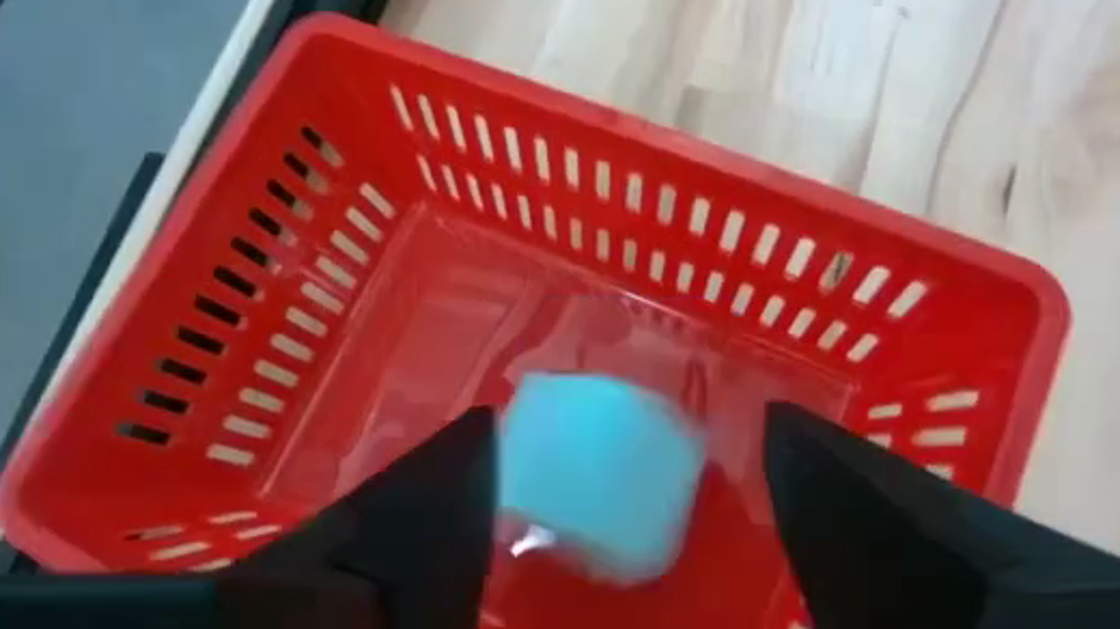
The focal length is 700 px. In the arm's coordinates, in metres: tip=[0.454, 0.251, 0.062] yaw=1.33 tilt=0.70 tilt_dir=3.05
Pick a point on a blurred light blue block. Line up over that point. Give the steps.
Blurred light blue block: pixel (599, 468)
Spot straight below the gripper: (637, 466)
Gap right in the image ≈ -0.008 m
Gap up in the image ≈ -0.001 m
Image right, in the arm's axes = (cos(yaw), sin(yaw)) = (cos(1.33), sin(1.33)) = (0.238, 0.971)
Image up, in the arm's axes = (-sin(yaw), cos(yaw)) = (-0.971, 0.238)
Move = gap right × image right + gap up × image up = -0.008 × (0.238, 0.971) + (-0.001) × (-0.971, 0.238) = (-0.001, -0.008) m
New position = tip + move = (0.454, 0.251) + (-0.001, -0.008) = (0.453, 0.243) m
Distance to move = √((-0.001)² + (-0.008)²) = 0.008 m
Lined up before the move (within 0.02 m)? 0.008 < 0.02, so yes
